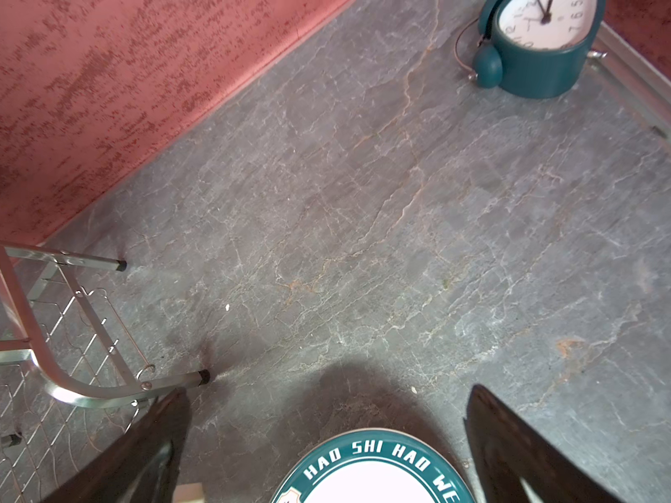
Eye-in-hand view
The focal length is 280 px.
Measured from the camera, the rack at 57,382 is 22.4 centimeters away.
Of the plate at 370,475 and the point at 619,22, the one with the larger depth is the point at 619,22.
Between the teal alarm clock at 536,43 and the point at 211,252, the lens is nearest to the teal alarm clock at 536,43.
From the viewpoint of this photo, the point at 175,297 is 38.7 centimeters away.
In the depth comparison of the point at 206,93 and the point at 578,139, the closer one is the point at 578,139.
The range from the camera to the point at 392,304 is 29.1 centimeters.
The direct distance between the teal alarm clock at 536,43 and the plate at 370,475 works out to 36.4 centimeters.
